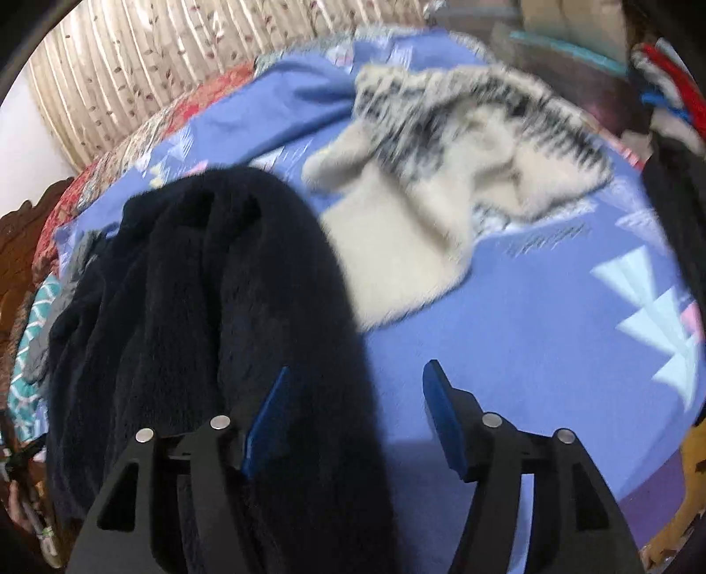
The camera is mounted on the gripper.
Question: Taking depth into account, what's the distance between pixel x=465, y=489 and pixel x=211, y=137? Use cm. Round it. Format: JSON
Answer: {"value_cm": 69}

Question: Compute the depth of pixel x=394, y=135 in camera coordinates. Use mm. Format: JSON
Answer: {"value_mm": 207}

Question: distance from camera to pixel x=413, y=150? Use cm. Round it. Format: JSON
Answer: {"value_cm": 20}

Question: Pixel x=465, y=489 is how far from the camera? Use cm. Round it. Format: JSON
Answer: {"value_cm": 11}

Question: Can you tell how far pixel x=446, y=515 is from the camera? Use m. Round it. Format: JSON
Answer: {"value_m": 0.11}

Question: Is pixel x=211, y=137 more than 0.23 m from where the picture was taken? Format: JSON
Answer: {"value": true}

